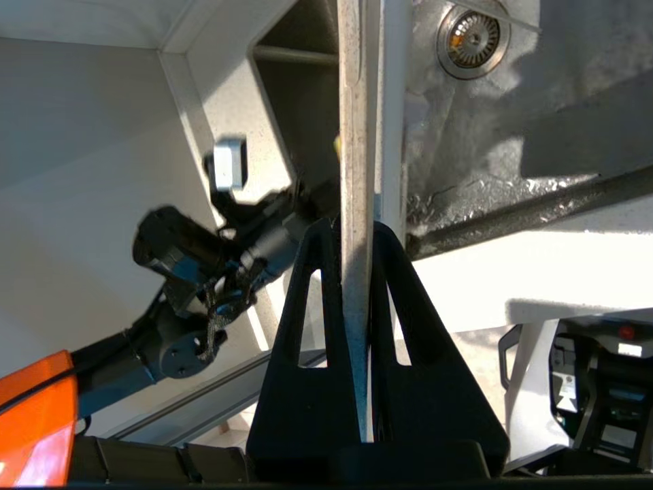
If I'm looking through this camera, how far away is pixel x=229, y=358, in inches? 33.2 inches.
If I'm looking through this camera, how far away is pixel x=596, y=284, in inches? 17.1 inches.
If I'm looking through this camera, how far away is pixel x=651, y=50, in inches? 21.3 inches.
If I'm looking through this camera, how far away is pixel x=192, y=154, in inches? 36.9 inches.
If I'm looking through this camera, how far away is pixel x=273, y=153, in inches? 32.2 inches.
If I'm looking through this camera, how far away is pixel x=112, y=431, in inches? 26.8 inches.
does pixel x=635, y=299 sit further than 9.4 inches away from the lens Yes.
